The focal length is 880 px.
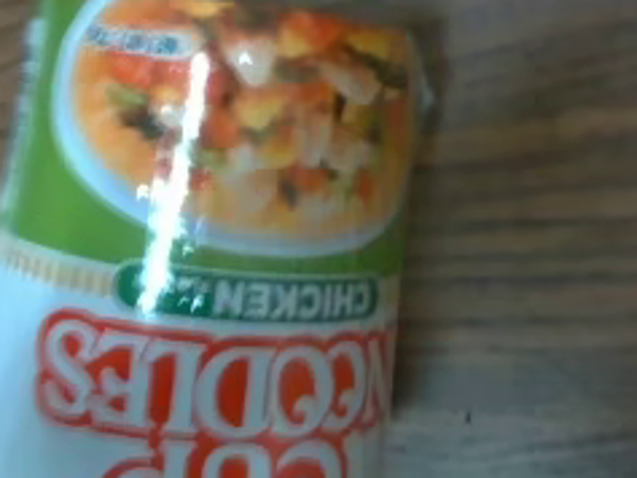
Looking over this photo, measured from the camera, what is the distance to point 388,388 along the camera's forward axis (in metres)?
0.162

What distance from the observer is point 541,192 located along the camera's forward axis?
7.80 inches

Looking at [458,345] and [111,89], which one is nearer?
[111,89]

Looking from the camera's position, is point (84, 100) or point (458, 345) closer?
point (84, 100)

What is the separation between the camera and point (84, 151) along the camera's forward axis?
13.3 centimetres

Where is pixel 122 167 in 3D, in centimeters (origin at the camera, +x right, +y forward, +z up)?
(-3.0, 13.1, 1.1)

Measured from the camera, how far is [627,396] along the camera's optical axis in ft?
0.677

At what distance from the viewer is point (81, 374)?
133 mm

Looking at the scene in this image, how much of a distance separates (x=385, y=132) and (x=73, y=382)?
6.5 cm

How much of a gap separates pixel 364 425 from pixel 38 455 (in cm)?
5.6

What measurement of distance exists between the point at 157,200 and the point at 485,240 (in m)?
0.094

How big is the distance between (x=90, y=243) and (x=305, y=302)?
35mm

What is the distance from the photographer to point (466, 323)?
8.20 inches

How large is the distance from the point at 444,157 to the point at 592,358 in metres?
0.057

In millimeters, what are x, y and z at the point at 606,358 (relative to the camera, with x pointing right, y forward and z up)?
(63, 205, -27)

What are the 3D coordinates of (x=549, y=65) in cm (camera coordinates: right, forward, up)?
(4.6, 19.2, 3.5)

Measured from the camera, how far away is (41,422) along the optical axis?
0.135m

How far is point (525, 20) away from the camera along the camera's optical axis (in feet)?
0.625

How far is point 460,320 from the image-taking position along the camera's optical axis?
0.683 ft
